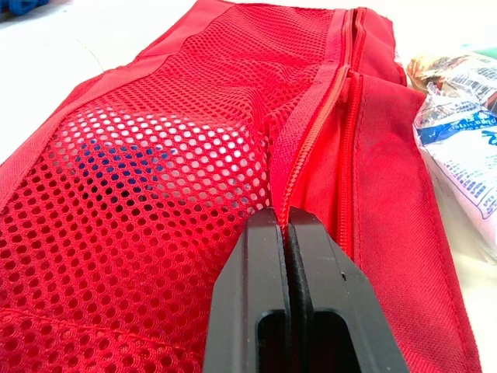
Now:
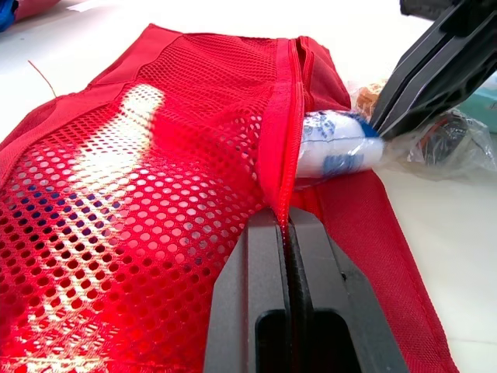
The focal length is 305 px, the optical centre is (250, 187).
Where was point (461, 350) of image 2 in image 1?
out of view
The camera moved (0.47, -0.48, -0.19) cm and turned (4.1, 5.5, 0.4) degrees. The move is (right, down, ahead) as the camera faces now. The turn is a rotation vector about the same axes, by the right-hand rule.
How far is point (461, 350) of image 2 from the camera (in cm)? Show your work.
Same point in image 1: out of view, so can't triangulate
Depth ≈ 9.2 cm
